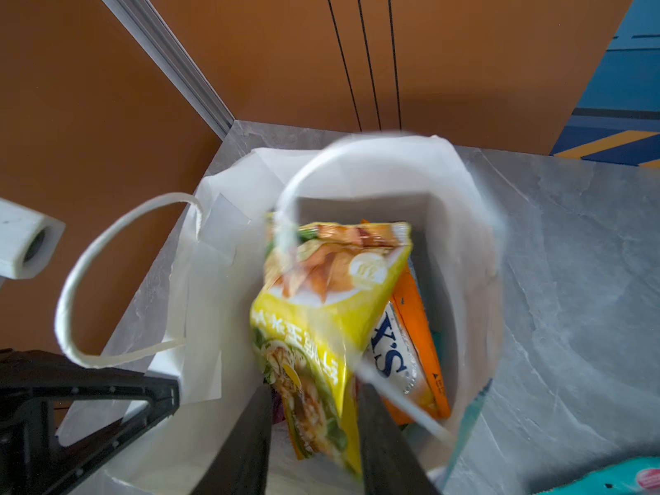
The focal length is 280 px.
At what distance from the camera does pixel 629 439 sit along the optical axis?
0.914 ft

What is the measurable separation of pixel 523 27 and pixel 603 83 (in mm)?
102

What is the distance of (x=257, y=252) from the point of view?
0.224 meters

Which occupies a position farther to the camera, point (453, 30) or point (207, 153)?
point (207, 153)

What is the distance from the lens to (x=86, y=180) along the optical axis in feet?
1.445

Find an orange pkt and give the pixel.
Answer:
[420, 334]

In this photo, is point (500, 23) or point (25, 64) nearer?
point (500, 23)

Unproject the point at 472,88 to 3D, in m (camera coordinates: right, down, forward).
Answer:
(0.178, -0.186, 0.356)

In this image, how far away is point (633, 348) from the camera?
0.301 m

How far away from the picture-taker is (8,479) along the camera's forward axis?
111mm

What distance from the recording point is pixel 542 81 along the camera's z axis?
31.7 centimetres

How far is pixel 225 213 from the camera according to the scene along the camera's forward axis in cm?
20.0

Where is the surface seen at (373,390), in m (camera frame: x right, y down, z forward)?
(0.013, 0.042, 0.090)

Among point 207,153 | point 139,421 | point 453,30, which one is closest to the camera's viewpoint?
point 139,421

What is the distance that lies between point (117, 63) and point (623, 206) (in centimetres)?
74.8

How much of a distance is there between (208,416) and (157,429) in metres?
0.035

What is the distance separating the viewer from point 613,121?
32.6cm

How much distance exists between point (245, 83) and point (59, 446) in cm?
54.3
